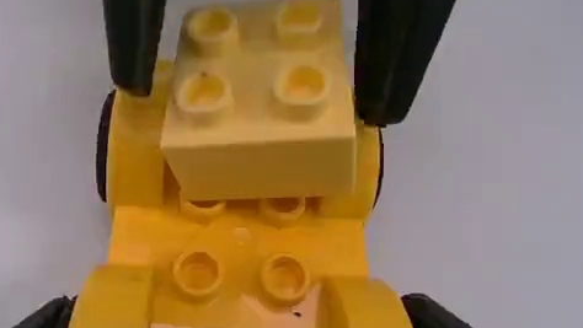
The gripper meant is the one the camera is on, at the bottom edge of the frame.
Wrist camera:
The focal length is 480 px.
In the gripper's own frame, the yellow block seen at column 260, row 119's up/down displacement from the approach line is 0.042 metres up.
The side-to-side move that centers the gripper on the yellow block seen at column 260, row 119 is 0.003 metres right.
